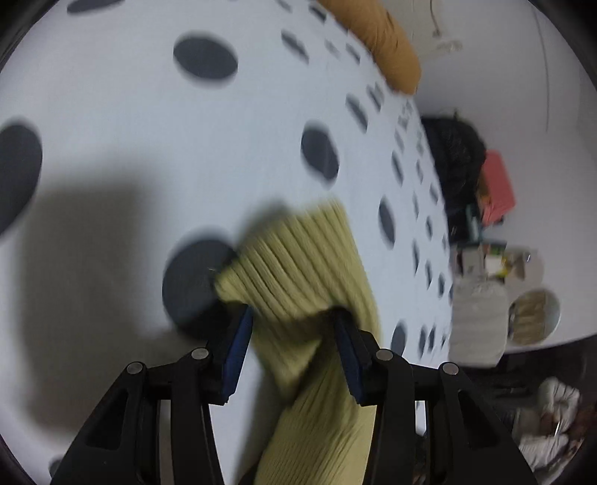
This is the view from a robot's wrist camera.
The black bag located at (455, 168) lies at roughly 1.15 m from the camera.
In the comparison between the spot at (431, 313) and the spot at (171, 223), the closer to the camera is the spot at (171, 223).
In camera coordinates, the spot at (218, 77) has a depth of 0.12 m.
The spot at (235, 323) is at a depth of 0.10 m.
